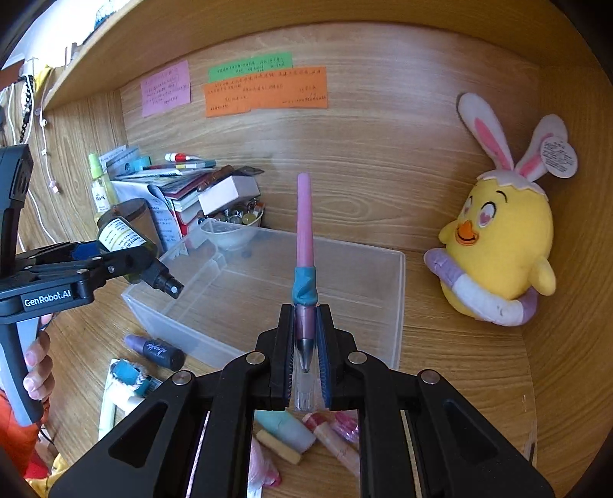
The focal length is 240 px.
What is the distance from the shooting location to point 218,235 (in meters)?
0.32

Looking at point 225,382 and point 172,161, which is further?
point 172,161

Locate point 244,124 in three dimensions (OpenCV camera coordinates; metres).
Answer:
(-0.090, -0.204, 0.323)

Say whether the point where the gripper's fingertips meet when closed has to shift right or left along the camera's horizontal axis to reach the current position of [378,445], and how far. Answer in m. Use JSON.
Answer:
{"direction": "right", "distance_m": 0.016}

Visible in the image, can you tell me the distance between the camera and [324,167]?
329mm

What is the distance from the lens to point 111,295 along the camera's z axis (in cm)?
29.1

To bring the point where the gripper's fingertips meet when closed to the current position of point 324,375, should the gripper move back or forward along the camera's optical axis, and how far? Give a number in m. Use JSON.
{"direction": "back", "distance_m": 0.057}

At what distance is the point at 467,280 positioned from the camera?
187mm

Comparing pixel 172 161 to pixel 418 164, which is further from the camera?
pixel 172 161

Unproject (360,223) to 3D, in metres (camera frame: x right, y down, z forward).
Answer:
(0.091, -0.049, 0.362)

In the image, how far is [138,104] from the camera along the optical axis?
333mm

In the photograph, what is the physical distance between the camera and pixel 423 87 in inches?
8.54

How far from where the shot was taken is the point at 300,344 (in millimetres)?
103

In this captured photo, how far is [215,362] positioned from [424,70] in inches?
16.07

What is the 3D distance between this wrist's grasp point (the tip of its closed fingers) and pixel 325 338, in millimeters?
43

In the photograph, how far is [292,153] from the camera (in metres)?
0.33

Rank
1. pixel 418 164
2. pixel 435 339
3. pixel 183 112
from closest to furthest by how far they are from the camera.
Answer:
pixel 435 339
pixel 418 164
pixel 183 112

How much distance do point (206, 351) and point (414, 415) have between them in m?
0.17

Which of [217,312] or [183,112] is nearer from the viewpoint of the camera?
[217,312]

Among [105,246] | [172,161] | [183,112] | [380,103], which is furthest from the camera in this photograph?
[172,161]

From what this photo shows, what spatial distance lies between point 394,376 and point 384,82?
0.32 m

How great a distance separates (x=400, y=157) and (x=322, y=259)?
178 millimetres

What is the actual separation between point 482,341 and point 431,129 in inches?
10.83

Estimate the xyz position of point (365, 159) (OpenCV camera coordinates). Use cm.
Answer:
(8.8, -13.3, 30.4)

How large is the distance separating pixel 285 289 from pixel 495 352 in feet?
0.92

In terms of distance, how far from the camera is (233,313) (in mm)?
270

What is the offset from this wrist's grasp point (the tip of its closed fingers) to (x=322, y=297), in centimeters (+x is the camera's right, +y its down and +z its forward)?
(2.3, 1.5, 15.7)
